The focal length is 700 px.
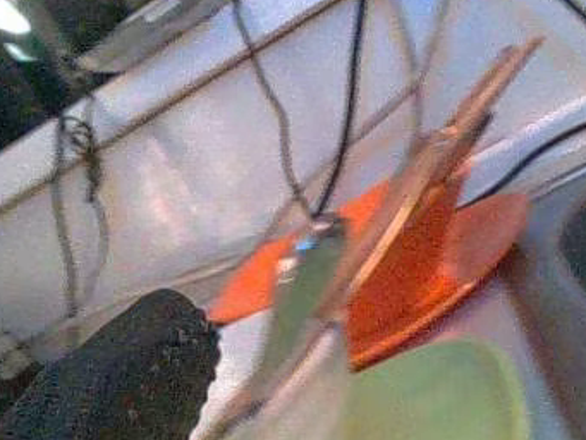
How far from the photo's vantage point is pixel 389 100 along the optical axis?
0.545m

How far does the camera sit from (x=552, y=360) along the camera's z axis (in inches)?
10.10

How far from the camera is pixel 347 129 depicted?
1.653ft

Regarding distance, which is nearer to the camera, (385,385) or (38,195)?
(385,385)

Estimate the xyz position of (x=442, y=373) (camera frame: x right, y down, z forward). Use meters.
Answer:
(0.059, 0.060, 0.264)

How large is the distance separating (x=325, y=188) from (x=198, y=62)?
0.485 feet

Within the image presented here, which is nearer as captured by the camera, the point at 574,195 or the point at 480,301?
the point at 480,301

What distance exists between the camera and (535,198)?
48.2 centimetres

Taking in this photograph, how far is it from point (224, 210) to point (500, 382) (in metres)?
0.403

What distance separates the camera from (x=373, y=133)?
564 millimetres

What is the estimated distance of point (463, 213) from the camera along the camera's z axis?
19.28 inches

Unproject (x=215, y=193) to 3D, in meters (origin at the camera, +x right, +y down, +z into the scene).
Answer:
(-0.064, -0.021, 0.605)

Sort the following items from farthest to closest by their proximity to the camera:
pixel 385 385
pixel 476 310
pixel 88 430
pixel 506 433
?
pixel 476 310
pixel 385 385
pixel 506 433
pixel 88 430

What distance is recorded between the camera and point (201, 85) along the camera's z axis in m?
0.589

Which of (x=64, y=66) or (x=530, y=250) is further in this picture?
(x=64, y=66)

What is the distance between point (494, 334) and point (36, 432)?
0.276 metres

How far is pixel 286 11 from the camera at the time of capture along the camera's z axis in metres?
0.554

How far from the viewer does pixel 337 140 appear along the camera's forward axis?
57.1 centimetres

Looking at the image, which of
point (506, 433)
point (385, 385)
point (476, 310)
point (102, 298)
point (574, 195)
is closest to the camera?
point (506, 433)

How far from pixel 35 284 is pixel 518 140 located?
17.63 inches

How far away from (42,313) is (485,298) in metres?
0.454

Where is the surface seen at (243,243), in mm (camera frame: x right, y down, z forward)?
(-42, 21, 608)
